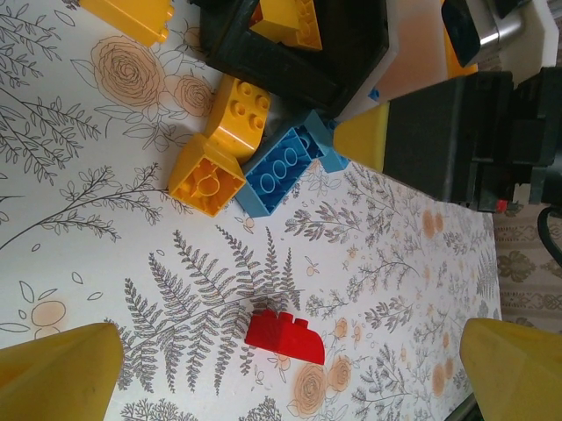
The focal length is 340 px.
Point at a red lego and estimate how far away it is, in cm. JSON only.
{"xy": [274, 333], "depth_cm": 21.2}
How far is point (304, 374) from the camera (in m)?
0.26
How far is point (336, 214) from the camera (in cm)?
31.5
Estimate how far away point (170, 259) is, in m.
0.20
